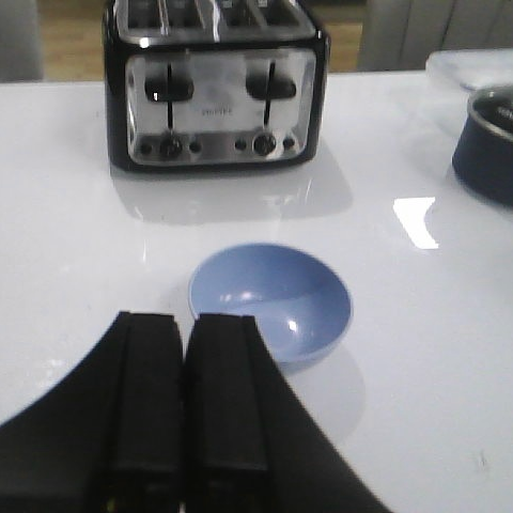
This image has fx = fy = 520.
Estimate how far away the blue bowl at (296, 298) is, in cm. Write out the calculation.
Actual size ~ 12.8 cm
Edges: (206, 260), (340, 334)
Apparent size = sqrt((340 - 206)**2 + (334 - 260)**2) = 153 px
Depth = focal length * actual size / apparent size = 520 * 12.8 / 153 = 43.5 cm
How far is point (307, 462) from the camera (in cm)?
7.1
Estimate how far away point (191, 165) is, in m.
0.639
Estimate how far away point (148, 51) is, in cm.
55.3
